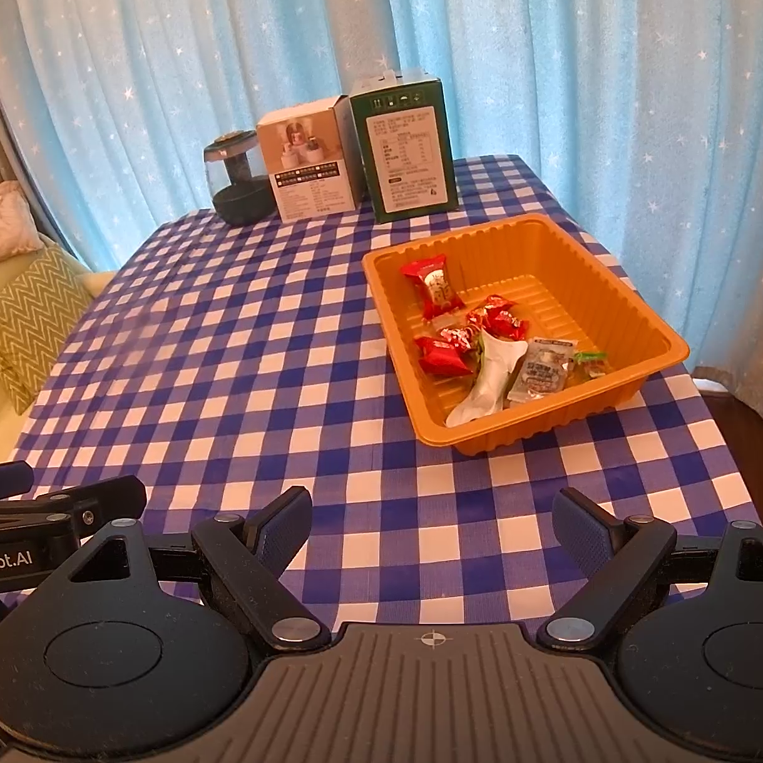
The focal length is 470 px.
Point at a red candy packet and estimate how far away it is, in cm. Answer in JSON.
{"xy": [428, 275], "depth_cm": 47.4}
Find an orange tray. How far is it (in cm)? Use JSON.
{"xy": [522, 258], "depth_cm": 51.9}
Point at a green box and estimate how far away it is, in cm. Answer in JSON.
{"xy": [400, 117], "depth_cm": 56.7}
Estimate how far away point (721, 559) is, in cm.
6.8
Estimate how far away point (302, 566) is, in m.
0.314
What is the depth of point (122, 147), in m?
1.007
